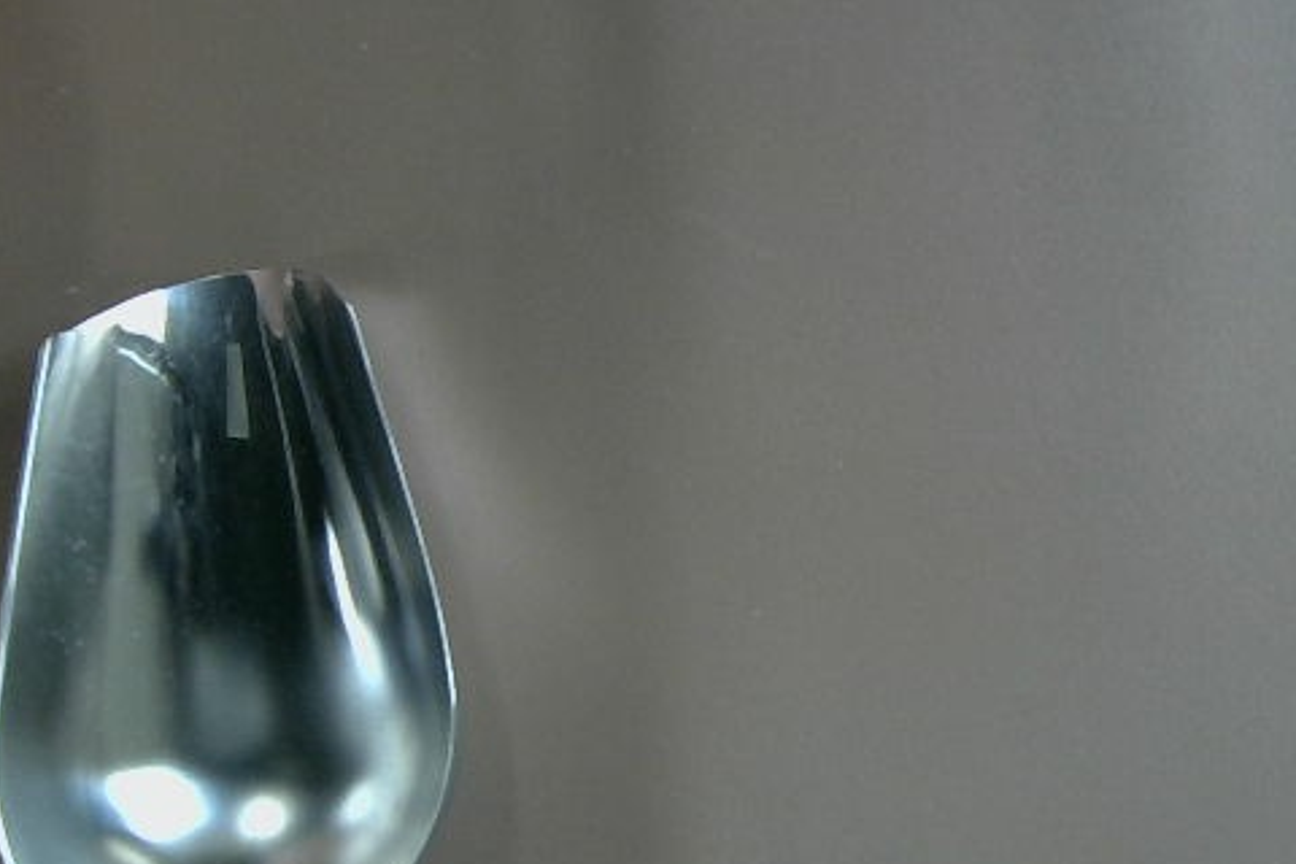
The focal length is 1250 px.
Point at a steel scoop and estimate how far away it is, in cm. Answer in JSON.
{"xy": [220, 714], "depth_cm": 26.3}
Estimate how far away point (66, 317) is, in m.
0.291
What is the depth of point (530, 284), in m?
0.290
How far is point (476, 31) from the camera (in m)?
0.289
